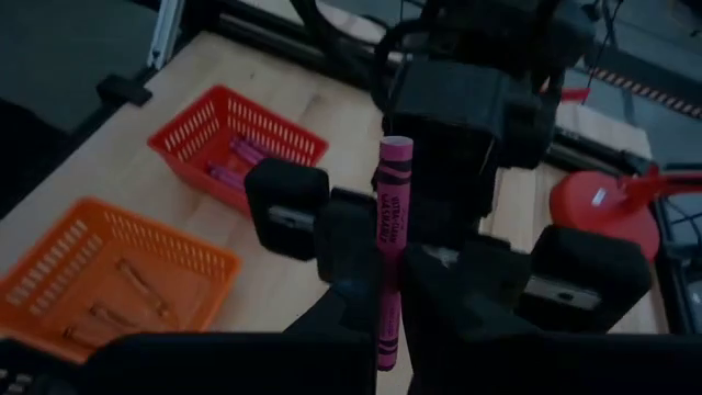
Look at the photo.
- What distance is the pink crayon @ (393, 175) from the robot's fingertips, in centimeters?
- 3.1 centimeters.
